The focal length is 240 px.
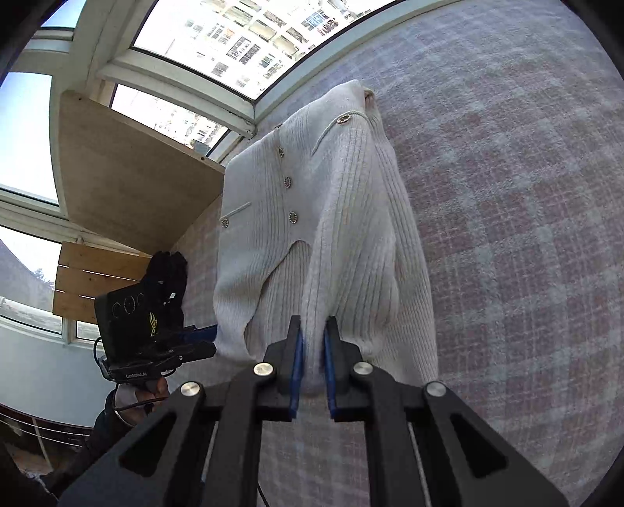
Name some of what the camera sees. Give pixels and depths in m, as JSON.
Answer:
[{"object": "wooden board", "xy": [129, 175], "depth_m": 0.376}, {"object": "cardigan", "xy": [351, 233], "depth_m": 0.134}]

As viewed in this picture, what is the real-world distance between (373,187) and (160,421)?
15.7 cm

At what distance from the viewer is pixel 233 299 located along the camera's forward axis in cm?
25.9

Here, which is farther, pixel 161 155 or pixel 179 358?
pixel 161 155

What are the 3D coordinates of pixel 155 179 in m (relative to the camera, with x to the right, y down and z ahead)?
(-0.323, -0.173, 0.400)

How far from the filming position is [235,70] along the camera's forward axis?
0.327 metres

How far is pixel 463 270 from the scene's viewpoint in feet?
0.462

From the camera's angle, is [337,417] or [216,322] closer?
[337,417]

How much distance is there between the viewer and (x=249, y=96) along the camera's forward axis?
0.390 meters

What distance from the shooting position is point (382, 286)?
135 mm

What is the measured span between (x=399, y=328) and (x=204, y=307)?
0.371m

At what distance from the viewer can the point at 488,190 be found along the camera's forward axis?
0.133m

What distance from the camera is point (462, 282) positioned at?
14.0 cm

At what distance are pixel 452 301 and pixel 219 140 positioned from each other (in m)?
0.554

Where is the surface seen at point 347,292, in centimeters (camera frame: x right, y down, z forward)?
(1.9, 1.6, 13.2)

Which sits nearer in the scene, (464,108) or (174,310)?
(464,108)

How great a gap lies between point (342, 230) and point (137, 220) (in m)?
0.644

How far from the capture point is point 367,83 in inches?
9.23
